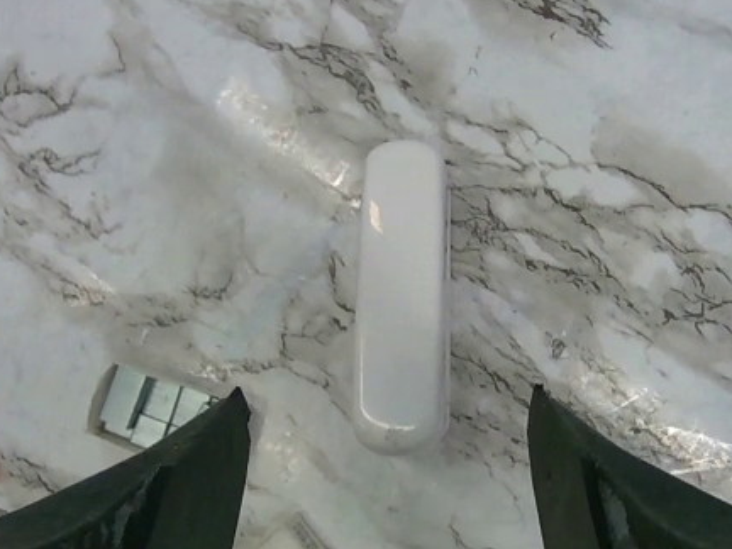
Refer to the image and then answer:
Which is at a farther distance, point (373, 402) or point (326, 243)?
point (326, 243)

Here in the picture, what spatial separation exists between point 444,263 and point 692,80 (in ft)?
0.405

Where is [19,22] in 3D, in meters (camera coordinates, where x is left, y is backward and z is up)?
(0.145, -0.296, 0.105)

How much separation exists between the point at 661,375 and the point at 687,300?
29 millimetres

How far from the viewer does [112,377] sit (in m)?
0.260

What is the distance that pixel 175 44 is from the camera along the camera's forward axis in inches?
11.15

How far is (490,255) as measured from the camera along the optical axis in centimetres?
25.3

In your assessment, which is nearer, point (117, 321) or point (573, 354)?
point (573, 354)

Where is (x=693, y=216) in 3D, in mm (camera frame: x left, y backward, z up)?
(-123, -243, 22)

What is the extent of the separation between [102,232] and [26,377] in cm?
6.7

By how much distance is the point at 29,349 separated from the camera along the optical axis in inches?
11.03

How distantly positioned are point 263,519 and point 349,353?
0.241ft

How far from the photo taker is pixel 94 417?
25.9cm

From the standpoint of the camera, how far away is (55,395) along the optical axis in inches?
10.88

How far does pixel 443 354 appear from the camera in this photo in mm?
213

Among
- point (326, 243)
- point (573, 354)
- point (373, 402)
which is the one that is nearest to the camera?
point (373, 402)

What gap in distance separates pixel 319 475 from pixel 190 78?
167 mm

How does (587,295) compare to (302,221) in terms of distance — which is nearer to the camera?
(587,295)

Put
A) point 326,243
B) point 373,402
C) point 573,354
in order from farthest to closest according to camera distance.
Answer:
point 326,243 → point 573,354 → point 373,402

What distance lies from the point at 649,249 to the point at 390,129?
0.359ft

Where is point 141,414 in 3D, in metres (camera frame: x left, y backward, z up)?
(0.087, -0.261, -0.055)

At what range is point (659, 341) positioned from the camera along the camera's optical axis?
9.44 inches

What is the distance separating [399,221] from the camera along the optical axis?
0.219 metres
